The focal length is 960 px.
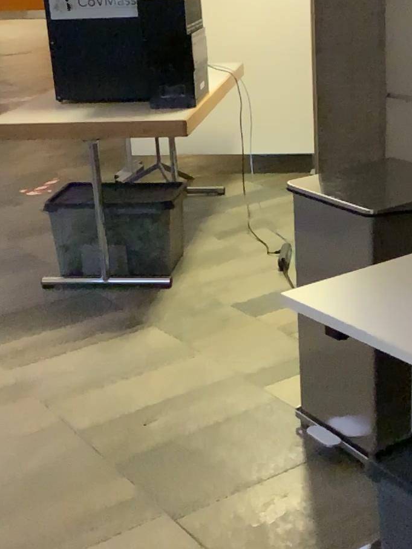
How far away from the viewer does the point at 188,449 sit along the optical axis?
9.36ft

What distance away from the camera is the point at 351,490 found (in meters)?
2.60

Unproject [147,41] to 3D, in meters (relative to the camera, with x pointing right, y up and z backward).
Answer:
(-0.25, 0.99, -4.07)

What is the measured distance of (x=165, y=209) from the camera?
14.8 feet

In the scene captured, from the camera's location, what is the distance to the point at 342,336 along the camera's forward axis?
1960 mm

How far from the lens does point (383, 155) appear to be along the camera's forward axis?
3377 mm

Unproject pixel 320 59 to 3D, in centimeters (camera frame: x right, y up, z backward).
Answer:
(40, 76, -336)

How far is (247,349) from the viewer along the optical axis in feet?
11.4

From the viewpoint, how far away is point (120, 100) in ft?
13.3

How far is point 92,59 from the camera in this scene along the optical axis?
4196mm

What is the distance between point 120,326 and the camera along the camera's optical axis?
3748 millimetres

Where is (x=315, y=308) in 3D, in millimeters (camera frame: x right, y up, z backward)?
(220, -69, -1930)
